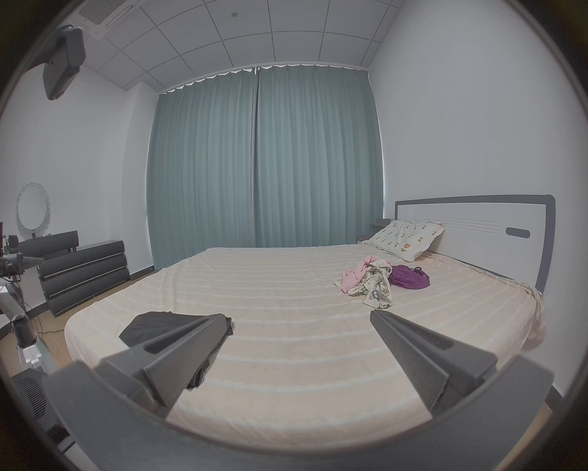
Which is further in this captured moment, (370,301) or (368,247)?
(368,247)

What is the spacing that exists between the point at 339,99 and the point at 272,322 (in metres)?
2.47

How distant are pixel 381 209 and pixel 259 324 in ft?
6.51

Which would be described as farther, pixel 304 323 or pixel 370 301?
pixel 370 301

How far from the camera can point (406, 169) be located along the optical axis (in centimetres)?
132.6

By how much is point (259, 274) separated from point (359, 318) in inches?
22.54

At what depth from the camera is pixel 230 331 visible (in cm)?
39.9

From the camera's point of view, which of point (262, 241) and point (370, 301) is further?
point (262, 241)

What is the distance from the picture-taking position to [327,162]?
1.78m

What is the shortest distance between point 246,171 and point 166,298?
64.42 inches

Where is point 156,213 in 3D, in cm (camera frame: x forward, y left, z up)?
(185.4, 200.1, 32.9)

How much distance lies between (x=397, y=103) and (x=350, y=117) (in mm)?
622

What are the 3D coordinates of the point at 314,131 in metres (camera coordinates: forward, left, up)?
(1.727, -0.257, 1.274)

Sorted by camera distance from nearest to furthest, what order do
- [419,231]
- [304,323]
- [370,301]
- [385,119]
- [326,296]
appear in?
[304,323]
[370,301]
[326,296]
[419,231]
[385,119]

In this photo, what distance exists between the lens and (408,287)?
0.60m

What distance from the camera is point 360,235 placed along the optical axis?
6.333ft

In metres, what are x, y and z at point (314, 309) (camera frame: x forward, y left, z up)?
(0.528, -0.073, -0.259)

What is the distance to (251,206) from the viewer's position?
1840 mm

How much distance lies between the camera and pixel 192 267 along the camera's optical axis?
963 mm

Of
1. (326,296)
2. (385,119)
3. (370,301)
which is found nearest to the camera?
(370,301)

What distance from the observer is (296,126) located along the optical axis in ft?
5.65

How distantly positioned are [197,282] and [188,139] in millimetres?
2072

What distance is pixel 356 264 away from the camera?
0.98 m
